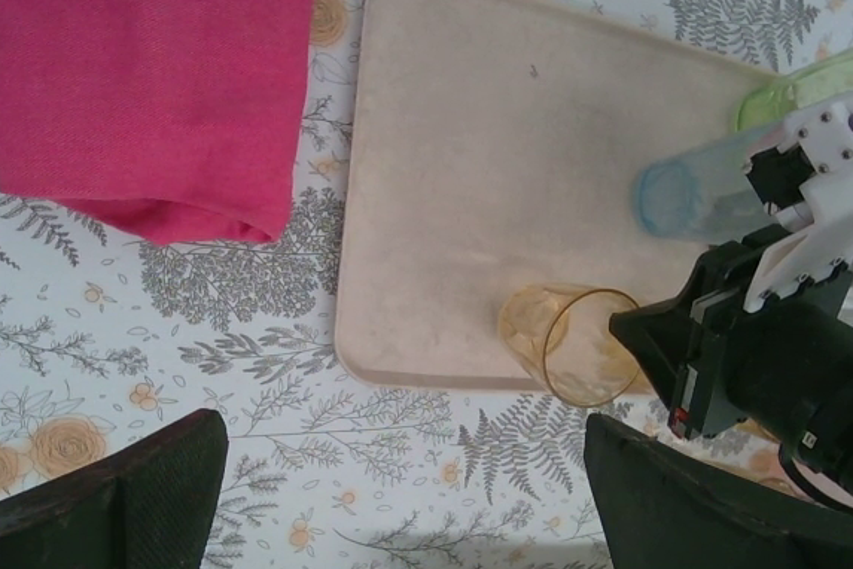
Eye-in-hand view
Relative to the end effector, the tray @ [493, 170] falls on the right.
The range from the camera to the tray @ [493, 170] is 40.7cm.
